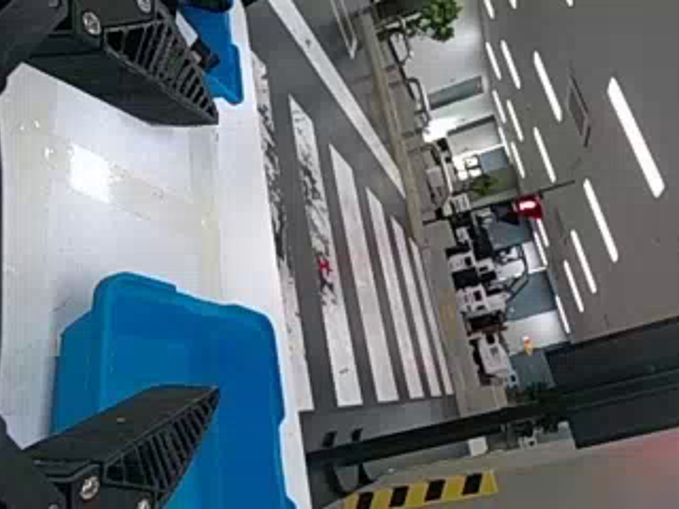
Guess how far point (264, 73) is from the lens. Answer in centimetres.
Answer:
About 313.4 centimetres from the camera.
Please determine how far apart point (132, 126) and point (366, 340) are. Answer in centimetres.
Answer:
Best guess: 310.1 centimetres.
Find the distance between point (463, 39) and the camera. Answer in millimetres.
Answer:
Roughly 7489 millimetres from the viewpoint.
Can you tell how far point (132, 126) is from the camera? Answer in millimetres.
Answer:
Its depth is about 557 millimetres.
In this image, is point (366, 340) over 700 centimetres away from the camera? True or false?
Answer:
False
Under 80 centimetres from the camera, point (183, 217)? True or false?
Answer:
True
